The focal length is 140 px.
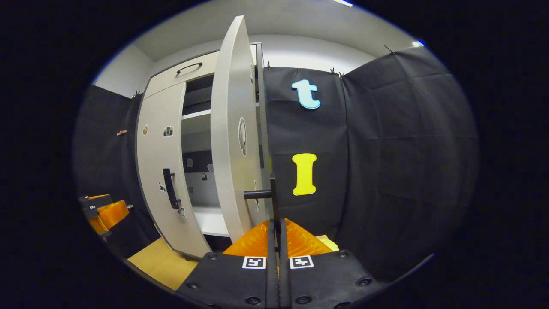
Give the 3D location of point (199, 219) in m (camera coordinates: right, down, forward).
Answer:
(-0.315, 0.291, 0.458)

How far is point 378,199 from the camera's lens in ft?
2.134

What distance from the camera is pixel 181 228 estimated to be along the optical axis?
342 millimetres

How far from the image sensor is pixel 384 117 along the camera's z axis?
0.615m

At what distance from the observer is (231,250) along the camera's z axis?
0.260 ft

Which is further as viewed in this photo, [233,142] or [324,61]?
[324,61]

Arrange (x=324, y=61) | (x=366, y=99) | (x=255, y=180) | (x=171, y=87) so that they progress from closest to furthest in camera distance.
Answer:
(x=255, y=180) < (x=171, y=87) < (x=366, y=99) < (x=324, y=61)

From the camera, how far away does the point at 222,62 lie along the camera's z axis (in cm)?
10.8

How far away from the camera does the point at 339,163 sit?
921mm

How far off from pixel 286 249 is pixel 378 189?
869 millimetres

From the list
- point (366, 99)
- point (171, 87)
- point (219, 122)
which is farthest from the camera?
point (366, 99)

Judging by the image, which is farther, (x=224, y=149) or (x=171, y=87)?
(x=171, y=87)

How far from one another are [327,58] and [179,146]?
5.073 ft

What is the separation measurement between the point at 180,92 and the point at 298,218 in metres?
1.052

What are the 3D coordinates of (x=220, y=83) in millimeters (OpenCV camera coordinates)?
(-53, -82, 109)

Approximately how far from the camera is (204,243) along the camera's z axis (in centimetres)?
36.1

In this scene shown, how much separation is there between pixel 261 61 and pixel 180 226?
0.697 m

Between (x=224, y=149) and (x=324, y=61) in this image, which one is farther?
(x=324, y=61)

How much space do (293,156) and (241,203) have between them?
759 mm

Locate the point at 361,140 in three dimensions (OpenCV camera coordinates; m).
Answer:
(0.593, -0.132, 0.811)

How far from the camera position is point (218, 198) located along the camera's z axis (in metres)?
0.671

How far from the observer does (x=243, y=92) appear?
18.5 centimetres

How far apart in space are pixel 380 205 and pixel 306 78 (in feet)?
3.783
